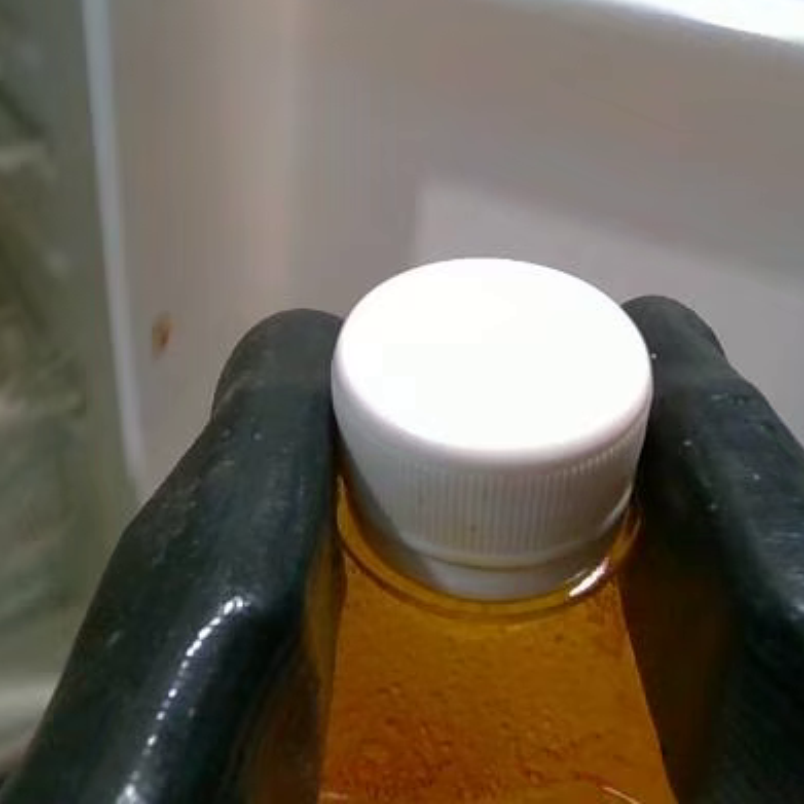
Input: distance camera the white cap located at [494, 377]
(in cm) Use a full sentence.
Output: The white cap located at [494, 377] sits 7.0 cm from the camera.
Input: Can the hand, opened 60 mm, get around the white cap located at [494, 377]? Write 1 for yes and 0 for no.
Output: 1
